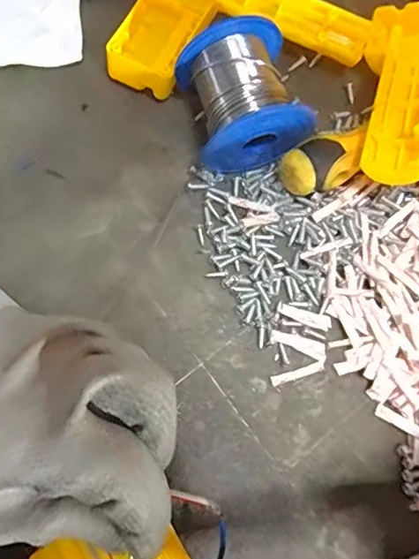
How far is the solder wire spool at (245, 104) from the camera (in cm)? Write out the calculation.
Opposite edges: (209, 26), (269, 165)
True size ≈ 8.7 cm
Size in pixels = √((269 − 209)² + (165 − 26)²) = 151 px
Focal length ≈ 500 px
Depth = focal length × true size ÷ size in pixels = 500 × 8.7 ÷ 151 = 28.8 cm
